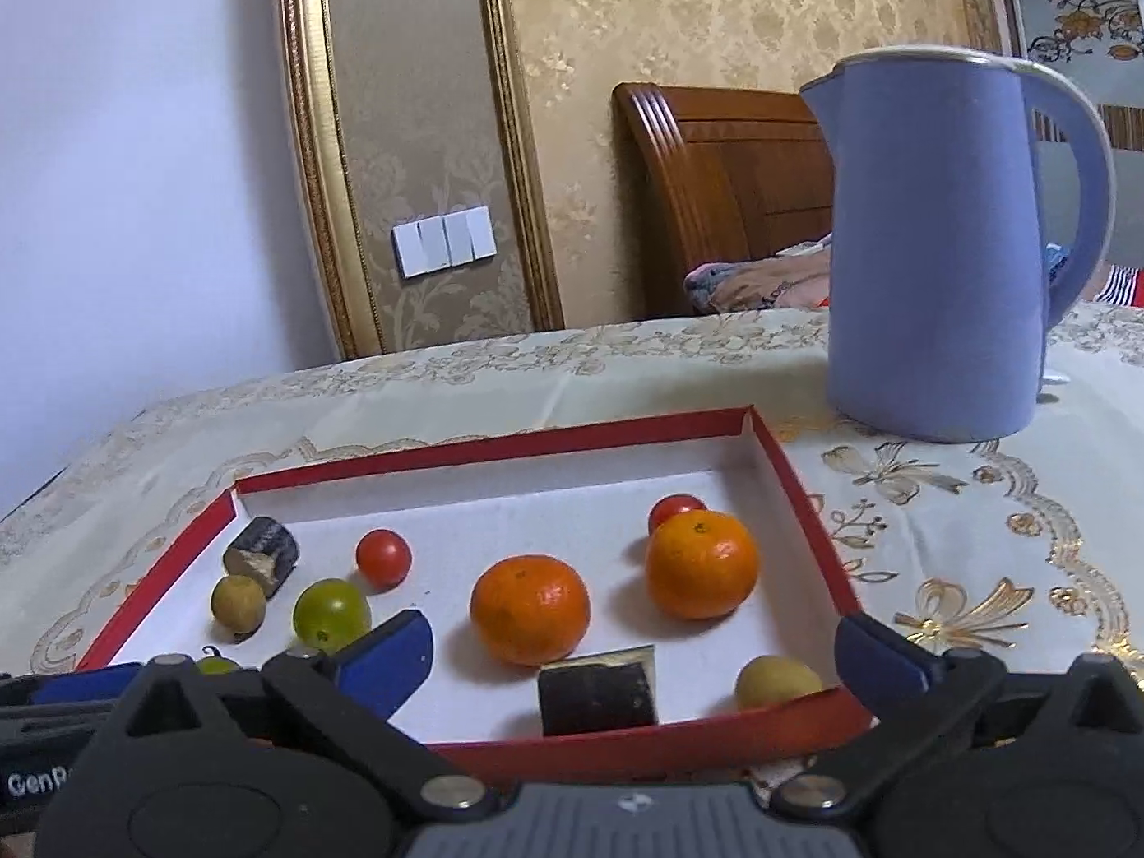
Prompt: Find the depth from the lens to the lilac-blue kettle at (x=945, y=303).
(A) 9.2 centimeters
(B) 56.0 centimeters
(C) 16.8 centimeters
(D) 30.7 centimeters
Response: D

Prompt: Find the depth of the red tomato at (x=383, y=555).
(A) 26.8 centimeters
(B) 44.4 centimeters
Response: A

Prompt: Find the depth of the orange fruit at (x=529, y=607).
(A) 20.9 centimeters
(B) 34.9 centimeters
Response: A

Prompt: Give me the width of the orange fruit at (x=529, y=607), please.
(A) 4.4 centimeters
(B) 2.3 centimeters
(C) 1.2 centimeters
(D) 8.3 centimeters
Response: A

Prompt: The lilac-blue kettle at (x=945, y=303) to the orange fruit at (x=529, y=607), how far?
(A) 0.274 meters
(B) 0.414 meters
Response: A

